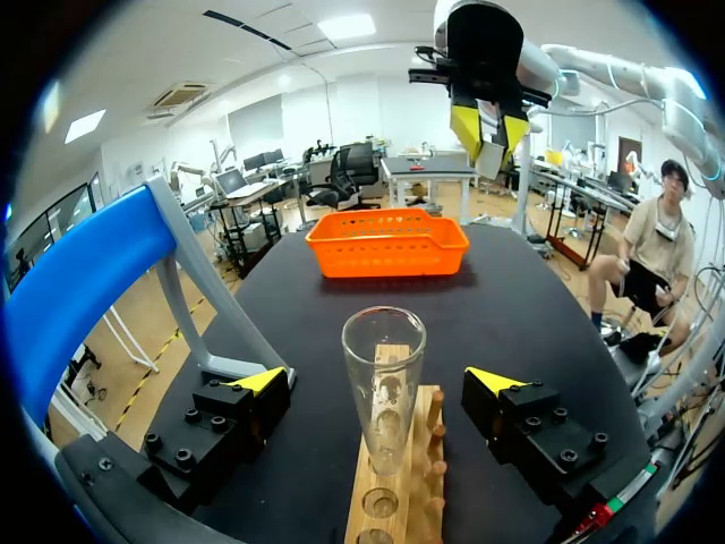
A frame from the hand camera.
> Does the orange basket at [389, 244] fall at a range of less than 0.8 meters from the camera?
Yes
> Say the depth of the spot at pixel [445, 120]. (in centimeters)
Maybe 398.4 centimeters.
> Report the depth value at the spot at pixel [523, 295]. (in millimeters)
373 millimeters.
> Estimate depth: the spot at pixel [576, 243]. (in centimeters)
The camera is 216.7 centimeters from the spot at pixel [576, 243].
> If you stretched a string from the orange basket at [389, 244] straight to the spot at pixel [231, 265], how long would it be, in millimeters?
roughly 2497 millimeters
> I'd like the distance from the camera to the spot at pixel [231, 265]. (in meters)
2.319 meters or so.
